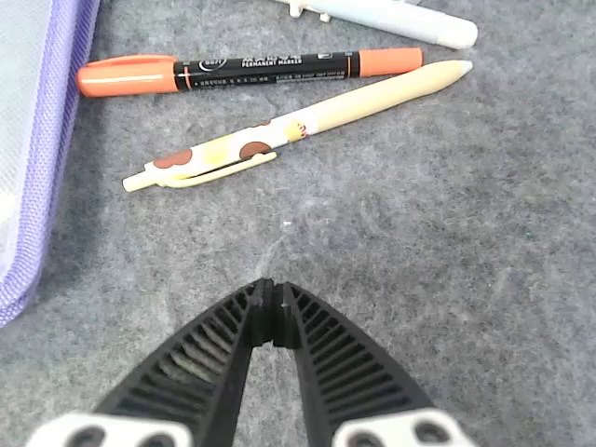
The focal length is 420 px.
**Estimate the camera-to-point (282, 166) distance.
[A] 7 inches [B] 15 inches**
A

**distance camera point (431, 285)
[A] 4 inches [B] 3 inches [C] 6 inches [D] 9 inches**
C

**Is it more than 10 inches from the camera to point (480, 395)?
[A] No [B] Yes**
A

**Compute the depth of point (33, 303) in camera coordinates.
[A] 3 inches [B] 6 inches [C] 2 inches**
B

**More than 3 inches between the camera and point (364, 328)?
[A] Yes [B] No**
A

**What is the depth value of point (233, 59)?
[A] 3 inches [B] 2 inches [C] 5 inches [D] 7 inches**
D

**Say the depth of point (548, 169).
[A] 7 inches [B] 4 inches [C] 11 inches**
A

